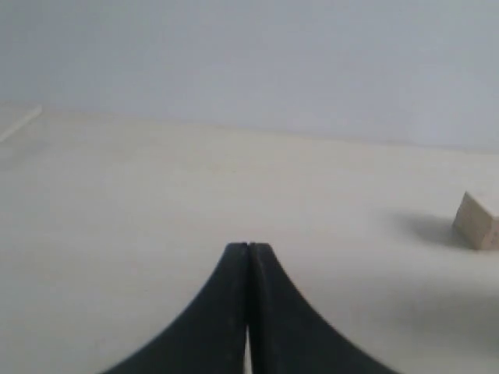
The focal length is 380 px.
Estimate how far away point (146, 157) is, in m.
0.580
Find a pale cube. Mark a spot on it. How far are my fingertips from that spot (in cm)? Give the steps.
Where the fingertips would meet: at (253, 271), depth ≈ 12.0 cm
Pale cube: at (477, 222), depth ≈ 45.8 cm
Ahead = object depth − fingertip depth = 45.8 − 12.0 = 33.8 cm
Right of the fingertips ≈ 26.9 cm
Down from the fingertips ≈ 3.0 cm
Straight-line distance = √(ahead² + right² + down²) = √(33.8² + 26.9² + 3.0²) = 43.3 cm
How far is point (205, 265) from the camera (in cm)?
39.9
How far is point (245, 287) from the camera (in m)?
0.092
